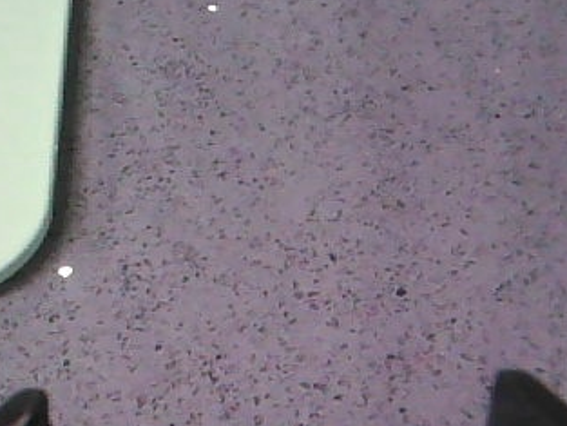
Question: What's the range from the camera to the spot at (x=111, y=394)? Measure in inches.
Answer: 11.2

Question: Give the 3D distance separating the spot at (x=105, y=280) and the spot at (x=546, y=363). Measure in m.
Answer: 0.148

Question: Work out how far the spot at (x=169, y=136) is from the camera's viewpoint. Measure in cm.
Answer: 34.8

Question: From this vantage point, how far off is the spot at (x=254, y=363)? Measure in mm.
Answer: 287

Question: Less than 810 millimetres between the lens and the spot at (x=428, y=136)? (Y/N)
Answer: Y

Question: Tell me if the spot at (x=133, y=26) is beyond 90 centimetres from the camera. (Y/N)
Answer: N

